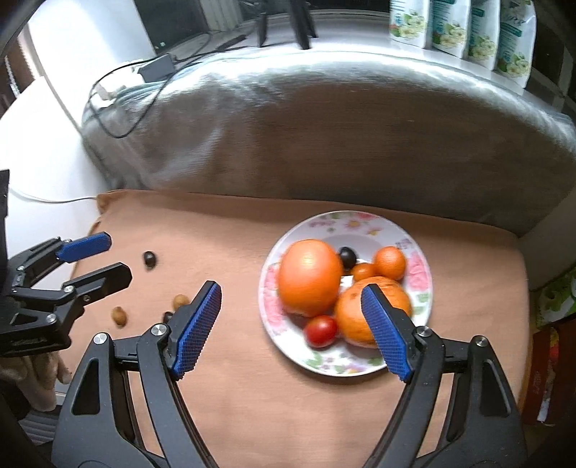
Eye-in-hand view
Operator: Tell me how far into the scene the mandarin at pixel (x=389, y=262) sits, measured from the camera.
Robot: 20.4 cm
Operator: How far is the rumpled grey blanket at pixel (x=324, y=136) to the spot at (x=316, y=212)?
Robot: 10.9 cm
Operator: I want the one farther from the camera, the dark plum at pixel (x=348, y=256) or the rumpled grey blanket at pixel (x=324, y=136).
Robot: the dark plum
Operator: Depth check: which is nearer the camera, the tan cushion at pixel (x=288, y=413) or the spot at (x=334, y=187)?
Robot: the tan cushion at pixel (x=288, y=413)
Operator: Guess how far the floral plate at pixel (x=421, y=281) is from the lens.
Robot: 20.1 cm
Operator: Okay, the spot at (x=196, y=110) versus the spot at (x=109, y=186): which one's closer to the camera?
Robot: the spot at (x=196, y=110)
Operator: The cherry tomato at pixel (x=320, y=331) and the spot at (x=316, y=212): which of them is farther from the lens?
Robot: the spot at (x=316, y=212)
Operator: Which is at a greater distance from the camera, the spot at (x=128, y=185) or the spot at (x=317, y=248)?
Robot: the spot at (x=128, y=185)
